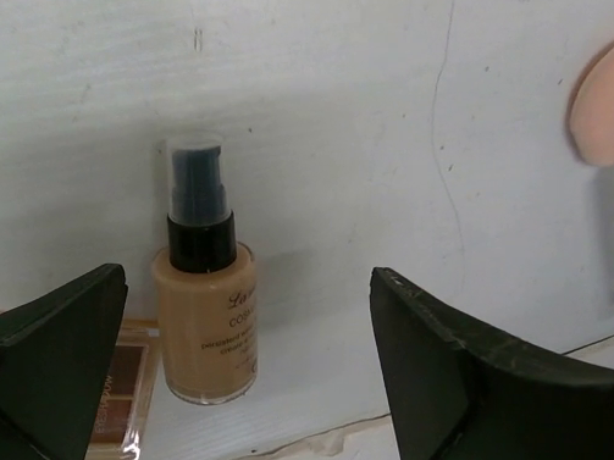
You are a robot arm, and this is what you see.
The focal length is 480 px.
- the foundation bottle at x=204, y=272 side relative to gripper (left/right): left
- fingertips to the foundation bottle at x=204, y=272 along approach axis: 0.5 cm
